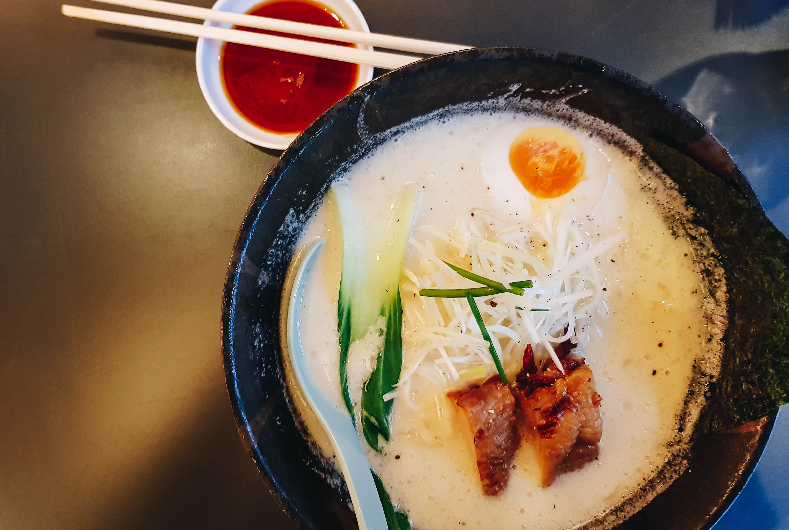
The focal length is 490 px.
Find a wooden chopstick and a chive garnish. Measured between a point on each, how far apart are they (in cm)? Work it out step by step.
Wooden chopstick: at (245, 36), depth ≈ 20.7 cm
Chive garnish: at (472, 303), depth ≈ 18.8 cm
Difference in the image plane ≈ 14.5 cm
Depth difference = 20.7 − 18.8 = 1.9 cm
Total distance = √(difference in the image plane² + depth difference²) = √(14.5² + 1.9²) = 14.6 cm
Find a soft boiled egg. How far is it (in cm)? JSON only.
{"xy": [543, 169], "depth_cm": 20.9}
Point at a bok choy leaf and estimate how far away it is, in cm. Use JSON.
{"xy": [372, 300], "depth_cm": 20.6}
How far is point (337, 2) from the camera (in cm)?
21.6
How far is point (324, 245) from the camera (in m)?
0.211
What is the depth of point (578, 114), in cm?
20.6
